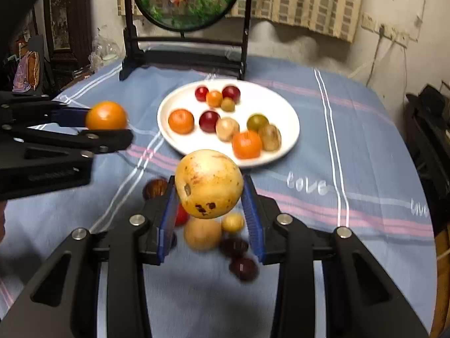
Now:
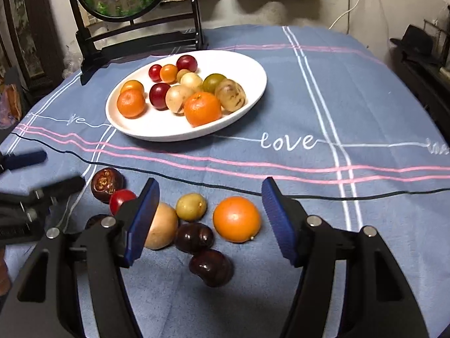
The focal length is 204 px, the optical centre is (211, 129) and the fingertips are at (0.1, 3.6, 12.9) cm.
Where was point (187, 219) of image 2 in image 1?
[229, 231]
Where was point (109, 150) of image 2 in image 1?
[157, 160]
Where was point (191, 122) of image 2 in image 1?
[237, 154]
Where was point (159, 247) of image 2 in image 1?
[204, 250]
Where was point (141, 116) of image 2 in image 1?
[188, 134]
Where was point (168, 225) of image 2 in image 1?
[215, 233]
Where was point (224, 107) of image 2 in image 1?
[264, 146]
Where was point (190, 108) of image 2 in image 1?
[239, 143]
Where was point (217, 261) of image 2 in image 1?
[250, 265]
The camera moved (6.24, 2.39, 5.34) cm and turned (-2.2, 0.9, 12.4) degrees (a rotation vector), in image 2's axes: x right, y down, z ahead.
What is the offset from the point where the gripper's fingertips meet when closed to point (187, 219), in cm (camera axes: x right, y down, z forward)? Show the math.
In image 1: (229, 231)
Lens distortion: too large to triangulate
Depth by eye: about 16.3 cm
Right of the camera: about -2.1 cm
Down from the camera: about 7.7 cm
Offset = (right, down, depth) - fingertips = (-2.1, 7.7, 16.3) - (0.1, 3.6, 12.9) = (-2.2, 4.1, 3.4) cm
Between the fingers? no
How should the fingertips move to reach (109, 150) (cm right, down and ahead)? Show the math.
In image 1: (157, 160)
Lens distortion: too large to triangulate
Depth by eye: about 25.6 cm
Right of the camera: about -14.2 cm
Down from the camera: about 2.9 cm
Offset = (right, down, depth) - fingertips = (-14.2, 2.9, 25.6) - (0.1, 3.6, 12.9) = (-14.3, -0.7, 12.7) cm
Between the fingers? no
